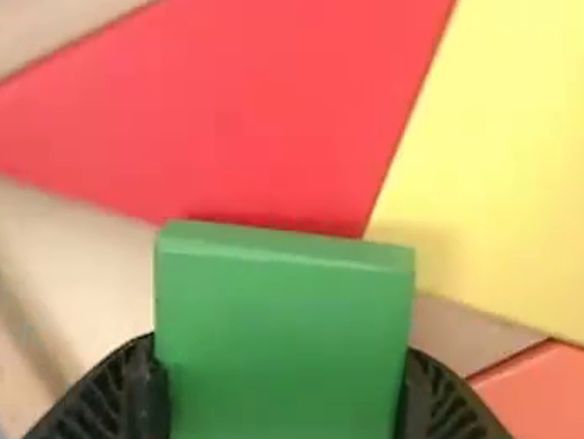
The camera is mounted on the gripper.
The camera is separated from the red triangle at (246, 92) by 0.111 m.
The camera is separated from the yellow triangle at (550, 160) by 0.118 m.
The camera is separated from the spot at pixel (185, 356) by 0.111 m.
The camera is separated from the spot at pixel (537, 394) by 0.128 m.
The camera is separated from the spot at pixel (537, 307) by 0.124 m.
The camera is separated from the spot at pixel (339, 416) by 0.114 m.
